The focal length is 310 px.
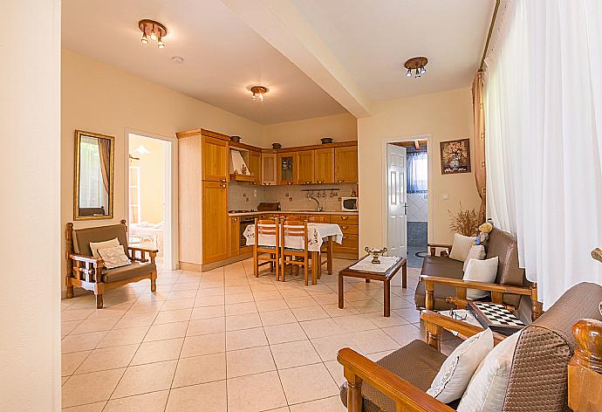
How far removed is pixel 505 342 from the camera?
1.00 m

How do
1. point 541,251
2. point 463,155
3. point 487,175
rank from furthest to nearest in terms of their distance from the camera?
point 463,155 > point 487,175 > point 541,251

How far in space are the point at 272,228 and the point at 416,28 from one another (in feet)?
10.1

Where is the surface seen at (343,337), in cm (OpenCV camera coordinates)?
(37, 114, 272)

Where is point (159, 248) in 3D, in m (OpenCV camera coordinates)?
(-2.94, 0.88, 6.48)

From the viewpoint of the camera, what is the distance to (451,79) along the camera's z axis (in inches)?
181

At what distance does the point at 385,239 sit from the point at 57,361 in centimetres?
504

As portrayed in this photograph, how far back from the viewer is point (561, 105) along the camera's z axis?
1417 mm

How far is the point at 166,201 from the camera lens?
5.38 metres

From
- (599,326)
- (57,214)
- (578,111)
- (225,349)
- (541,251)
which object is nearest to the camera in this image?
(599,326)

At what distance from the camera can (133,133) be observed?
15.2 ft

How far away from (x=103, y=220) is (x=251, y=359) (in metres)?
3.16

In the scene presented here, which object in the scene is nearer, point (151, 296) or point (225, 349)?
point (225, 349)

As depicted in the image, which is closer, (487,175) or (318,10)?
(318,10)

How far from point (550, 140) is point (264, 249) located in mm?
3863

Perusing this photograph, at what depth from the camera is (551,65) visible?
1479 millimetres

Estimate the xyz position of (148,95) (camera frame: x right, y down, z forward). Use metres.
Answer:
(-2.36, -1.71, 4.84)

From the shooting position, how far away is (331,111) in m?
6.66

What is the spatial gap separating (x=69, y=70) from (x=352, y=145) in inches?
187

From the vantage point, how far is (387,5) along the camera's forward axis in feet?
9.31

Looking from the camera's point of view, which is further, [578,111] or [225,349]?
[225,349]

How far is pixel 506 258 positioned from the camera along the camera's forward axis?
240 cm

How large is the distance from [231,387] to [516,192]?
247cm
